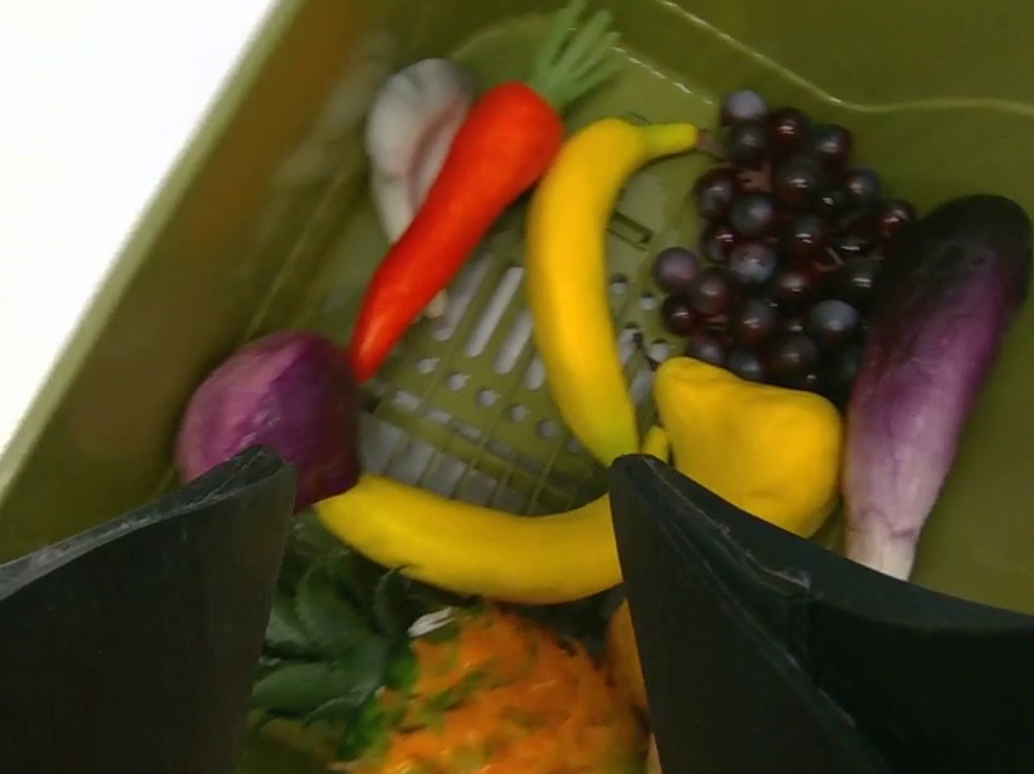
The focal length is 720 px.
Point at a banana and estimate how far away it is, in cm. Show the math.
Position in the image: (615, 145)
Edges: (564, 419), (624, 122)
Apparent size = √((624 - 564)² + (419 - 122)²) = 303 px
Real size ≈ 13.4 cm
Distance = focal length × real size / apparent size = 720 × 13.4 / 303 = 31.8 cm
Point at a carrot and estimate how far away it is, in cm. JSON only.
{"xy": [508, 142], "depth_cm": 29.3}
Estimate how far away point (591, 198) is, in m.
0.305
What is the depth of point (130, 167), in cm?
33.9
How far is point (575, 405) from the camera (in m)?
0.304
